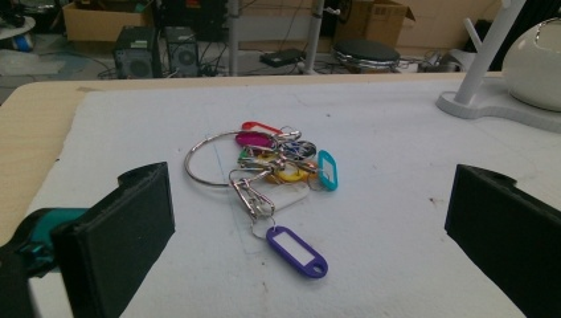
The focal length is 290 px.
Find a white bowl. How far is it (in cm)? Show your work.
Location: (532, 57)
Opposite edges: (531, 28), (531, 105)
Span in pixels = 105 - 28 = 77 px
True span ≈ 10.7 cm
Distance = focal length * true span / span in pixels = 290 * 10.7 / 77 = 40.3 cm
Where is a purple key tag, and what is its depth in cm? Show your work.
Location: (293, 248)
Opposite edges: (269, 229), (324, 275)
Span in pixels = sqrt((324 - 269)^2 + (275 - 229)^2) = 72 px
True span ≈ 4.8 cm
Distance = focal length * true span / span in pixels = 290 * 4.8 / 72 = 19.3 cm
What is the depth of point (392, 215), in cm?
23.3
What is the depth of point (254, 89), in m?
0.40
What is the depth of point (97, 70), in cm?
191.1
